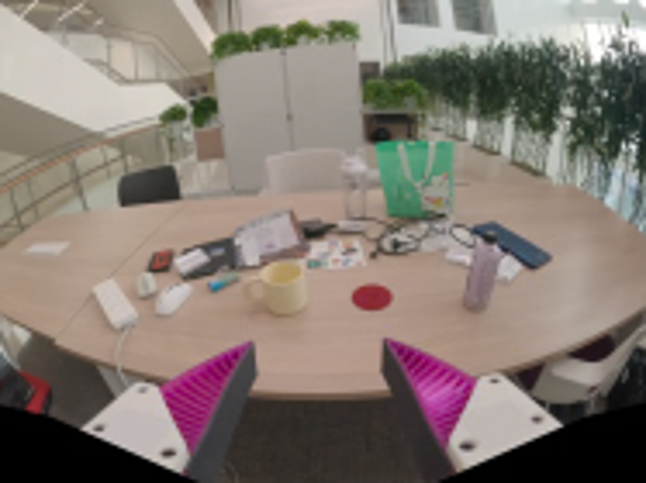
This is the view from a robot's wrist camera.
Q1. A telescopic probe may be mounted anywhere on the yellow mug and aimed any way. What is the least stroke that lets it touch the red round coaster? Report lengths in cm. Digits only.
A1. 10

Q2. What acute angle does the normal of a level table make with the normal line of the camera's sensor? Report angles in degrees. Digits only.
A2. 62

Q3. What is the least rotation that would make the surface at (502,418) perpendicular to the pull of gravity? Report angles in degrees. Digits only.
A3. 20

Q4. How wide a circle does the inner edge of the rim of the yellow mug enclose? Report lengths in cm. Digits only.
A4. 8

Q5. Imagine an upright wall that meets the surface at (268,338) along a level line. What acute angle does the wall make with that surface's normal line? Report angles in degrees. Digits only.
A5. 0

